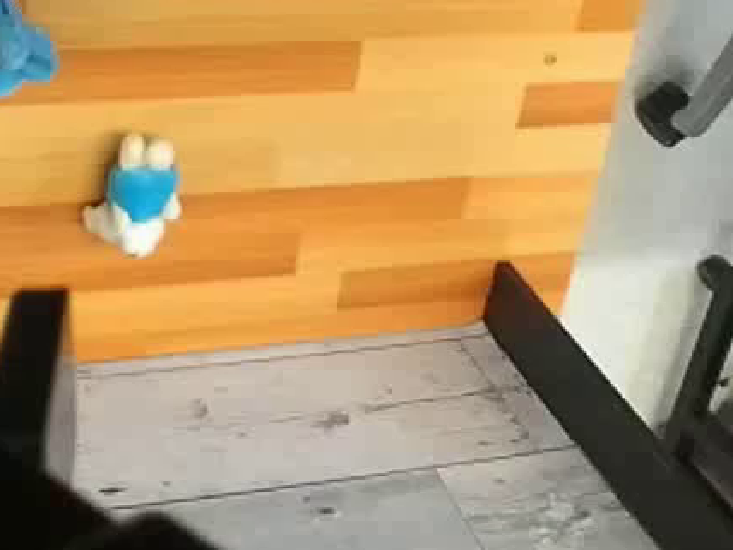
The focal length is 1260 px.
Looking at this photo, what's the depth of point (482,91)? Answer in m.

0.746 m

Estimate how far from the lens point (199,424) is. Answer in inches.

28.4 in

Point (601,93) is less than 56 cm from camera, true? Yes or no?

No

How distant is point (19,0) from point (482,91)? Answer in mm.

277 mm

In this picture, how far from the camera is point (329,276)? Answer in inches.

30.7 in

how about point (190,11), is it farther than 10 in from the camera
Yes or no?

Yes

